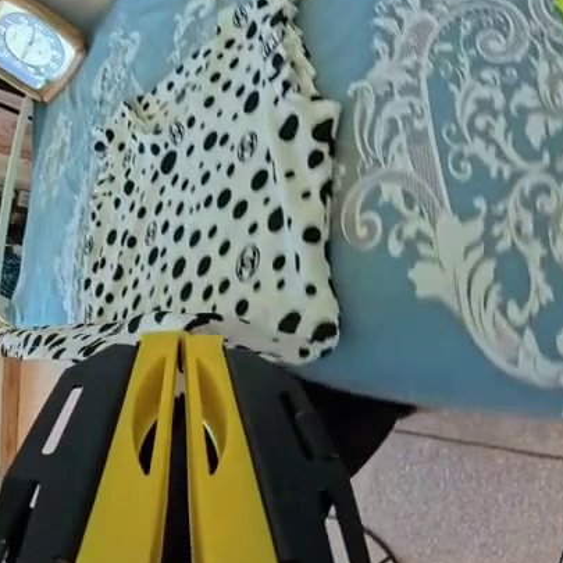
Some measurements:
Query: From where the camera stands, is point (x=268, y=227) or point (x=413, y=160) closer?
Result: That would be point (x=413, y=160).
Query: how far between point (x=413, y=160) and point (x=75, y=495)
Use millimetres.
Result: About 339 millimetres, straight-line.
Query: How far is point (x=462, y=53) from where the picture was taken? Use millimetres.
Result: 308 millimetres or so.
